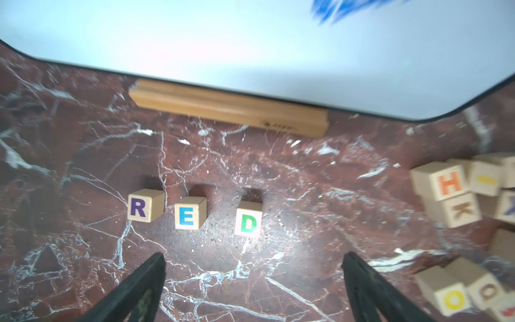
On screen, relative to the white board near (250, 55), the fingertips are lower.
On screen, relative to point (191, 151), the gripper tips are lower.
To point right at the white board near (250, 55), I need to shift 0.3 centimeters to the left and 9.1 centimeters up.
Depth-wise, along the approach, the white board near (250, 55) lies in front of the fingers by 9.4 centimeters.
